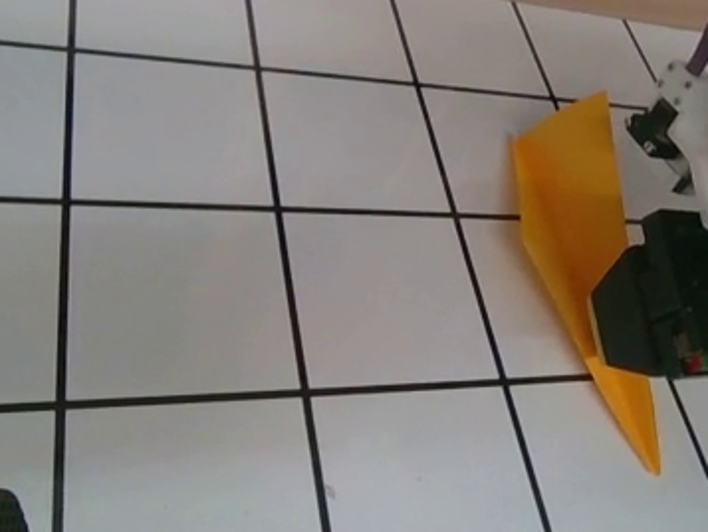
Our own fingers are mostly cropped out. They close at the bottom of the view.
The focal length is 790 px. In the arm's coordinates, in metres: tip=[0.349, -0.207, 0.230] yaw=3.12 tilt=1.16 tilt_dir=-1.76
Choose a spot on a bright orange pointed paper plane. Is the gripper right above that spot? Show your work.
Bright orange pointed paper plane: pixel (568, 209)
Going straight down, the gripper lands: below the image
Gap right in the image ~ 0.167 m
Gap up in the image ~ 0.252 m
Image right, in the arm's axes = (cos(yaw), sin(yaw)) = (cos(3.12), sin(3.12)) = (-1.000, 0.022)
Image up, in the arm's axes = (-sin(yaw), cos(yaw)) = (-0.022, -1.000)
Move = gap right * image right + gap up * image up = 0.167 * (-1.000, 0.022) + 0.252 * (-0.022, -1.000) = (-0.173, -0.248) m
Goal = tip + move = (0.349, -0.207) + (-0.173, -0.248) = (0.176, -0.455) m
Distance to move = sqrt((-0.173)**2 + (-0.248)**2) = 0.302 m
Lined up (within 0.02 m)? 0.302 >= 0.02, so no
